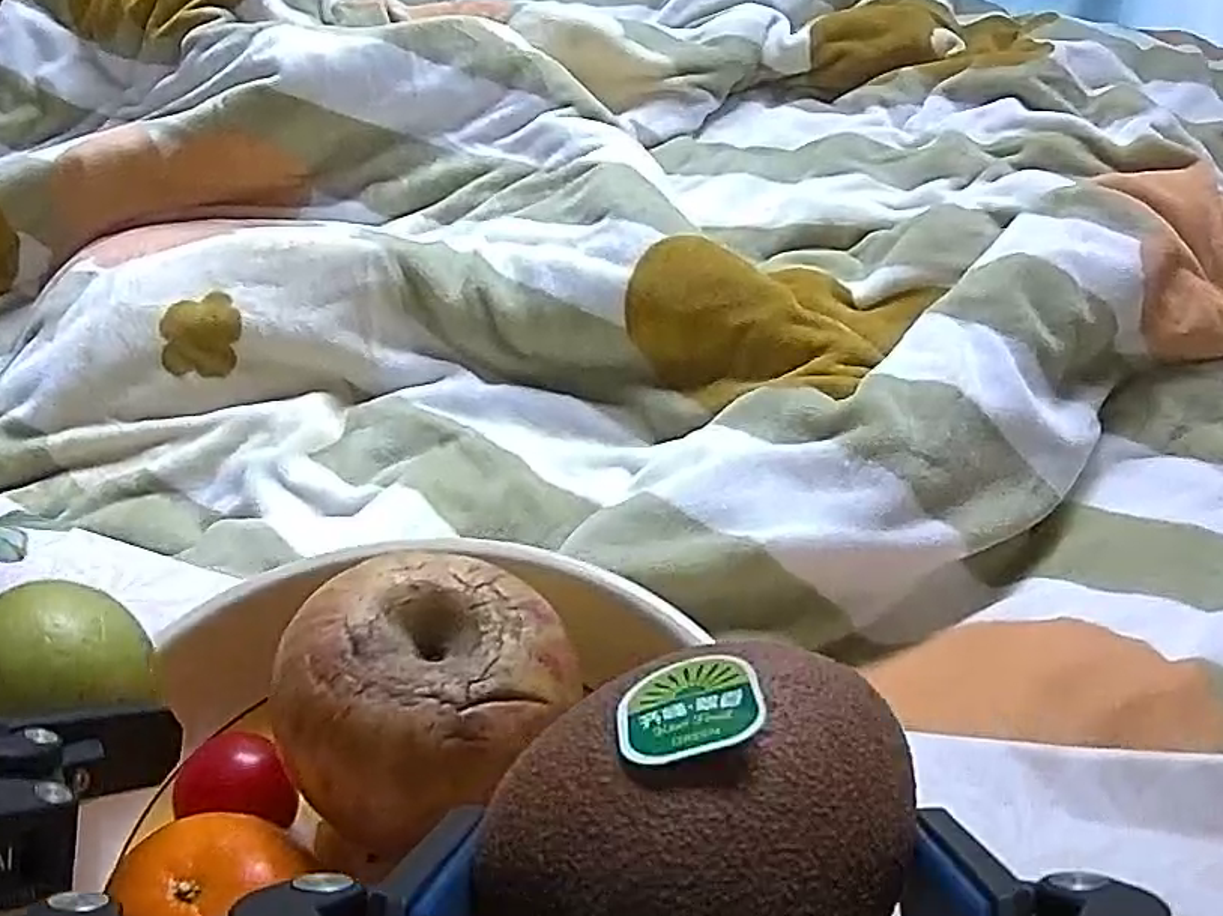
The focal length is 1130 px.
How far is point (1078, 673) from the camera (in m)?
0.452
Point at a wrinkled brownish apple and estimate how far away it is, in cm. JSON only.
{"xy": [421, 667], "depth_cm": 22.2}
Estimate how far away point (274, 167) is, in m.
0.788
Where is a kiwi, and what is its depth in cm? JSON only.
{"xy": [696, 912], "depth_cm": 10.6}
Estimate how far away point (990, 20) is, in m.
0.976
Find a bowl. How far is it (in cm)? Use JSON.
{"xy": [212, 661], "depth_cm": 27.7}
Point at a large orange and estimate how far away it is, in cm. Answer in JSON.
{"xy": [179, 877], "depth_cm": 20.7}
